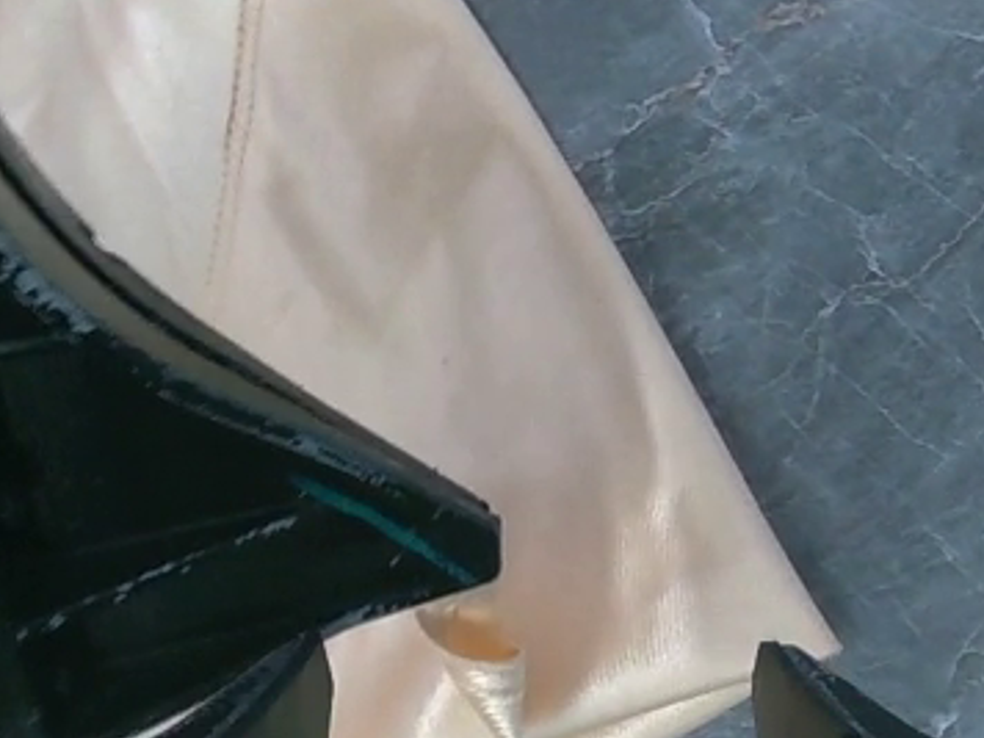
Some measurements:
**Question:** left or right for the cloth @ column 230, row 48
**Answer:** Left

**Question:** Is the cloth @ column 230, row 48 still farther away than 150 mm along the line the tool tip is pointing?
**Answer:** Yes

